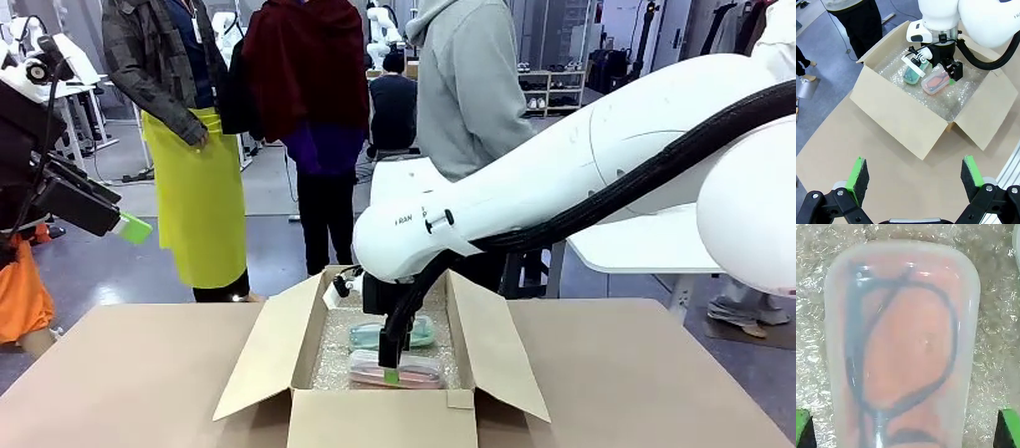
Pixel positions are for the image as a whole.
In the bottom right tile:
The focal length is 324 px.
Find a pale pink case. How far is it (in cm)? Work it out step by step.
Pixel: (901, 383)
Opposite edges: (831, 387), (968, 387)
Size in pixels = 968 − 831 = 137 px
Real size ≈ 7.1 cm
Distance = focal length × real size ÷ size in pixels = 324 × 7.1 ÷ 137 = 16.8 cm
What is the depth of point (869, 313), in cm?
14.2
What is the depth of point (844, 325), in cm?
14.5
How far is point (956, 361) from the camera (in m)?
0.155
